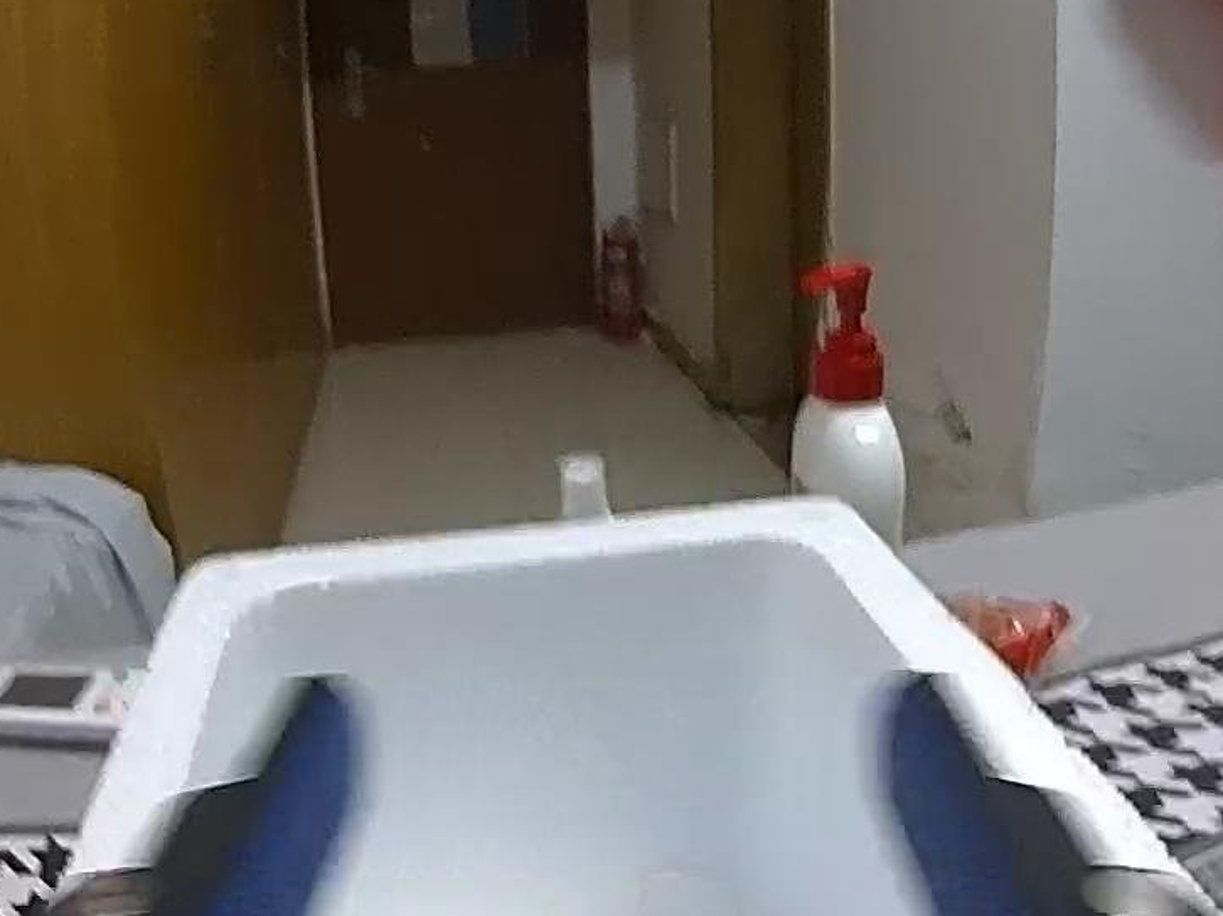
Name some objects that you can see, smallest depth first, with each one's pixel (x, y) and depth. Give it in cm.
white bottle: [846, 443], 38.6 cm
red plastic packet: [1030, 635], 44.9 cm
red fire extinguisher: [620, 266], 381.3 cm

